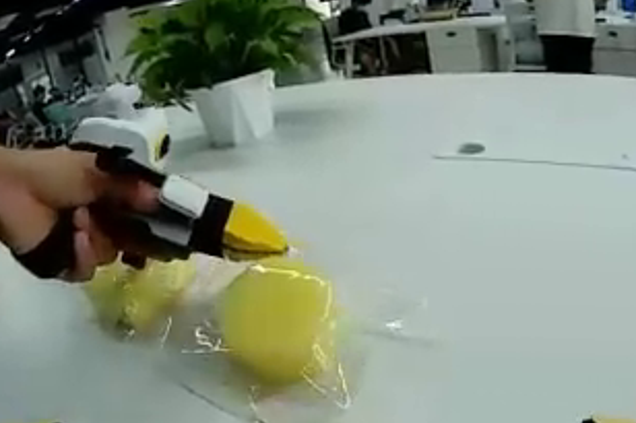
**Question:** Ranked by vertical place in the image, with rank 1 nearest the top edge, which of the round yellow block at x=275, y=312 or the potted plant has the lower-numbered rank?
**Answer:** the potted plant

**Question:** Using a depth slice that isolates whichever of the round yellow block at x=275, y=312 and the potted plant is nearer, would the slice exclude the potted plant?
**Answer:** yes

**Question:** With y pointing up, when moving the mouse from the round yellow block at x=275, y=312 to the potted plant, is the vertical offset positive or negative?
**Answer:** positive

